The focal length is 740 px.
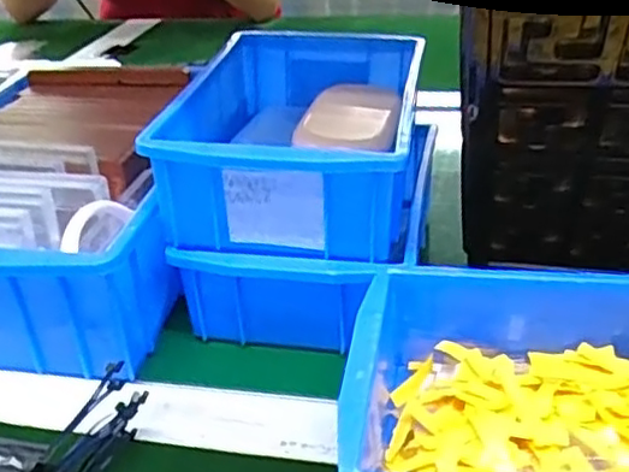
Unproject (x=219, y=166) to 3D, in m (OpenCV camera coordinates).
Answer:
(-0.046, -0.034, 0.357)

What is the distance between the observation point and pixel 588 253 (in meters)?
0.43

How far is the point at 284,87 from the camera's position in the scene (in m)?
0.52

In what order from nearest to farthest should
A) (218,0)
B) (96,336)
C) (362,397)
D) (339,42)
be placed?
1. (362,397)
2. (96,336)
3. (339,42)
4. (218,0)

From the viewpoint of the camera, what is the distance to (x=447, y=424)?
31.4 cm

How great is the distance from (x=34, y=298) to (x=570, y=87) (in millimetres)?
273

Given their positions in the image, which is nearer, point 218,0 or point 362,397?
point 362,397

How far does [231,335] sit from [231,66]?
18.8cm

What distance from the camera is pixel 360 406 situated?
11.03 inches

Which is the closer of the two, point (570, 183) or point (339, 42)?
point (570, 183)

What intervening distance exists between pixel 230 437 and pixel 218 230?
0.10m

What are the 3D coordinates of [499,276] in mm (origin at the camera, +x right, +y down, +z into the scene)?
(87, 19, 348)

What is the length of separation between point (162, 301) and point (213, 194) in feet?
0.29

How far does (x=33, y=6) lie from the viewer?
3.392 feet

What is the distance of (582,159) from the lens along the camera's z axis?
0.36 meters

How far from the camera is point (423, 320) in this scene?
364mm

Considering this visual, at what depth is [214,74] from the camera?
0.45 meters

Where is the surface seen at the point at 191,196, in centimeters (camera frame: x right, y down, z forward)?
(-6.2, -2.0, 36.8)

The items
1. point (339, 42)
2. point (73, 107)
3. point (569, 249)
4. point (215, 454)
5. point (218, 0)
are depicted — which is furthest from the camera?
point (218, 0)

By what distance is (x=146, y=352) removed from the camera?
402mm

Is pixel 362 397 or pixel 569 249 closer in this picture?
pixel 362 397

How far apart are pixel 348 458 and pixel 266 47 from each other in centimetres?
32.9

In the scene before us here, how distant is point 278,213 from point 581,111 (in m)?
0.15
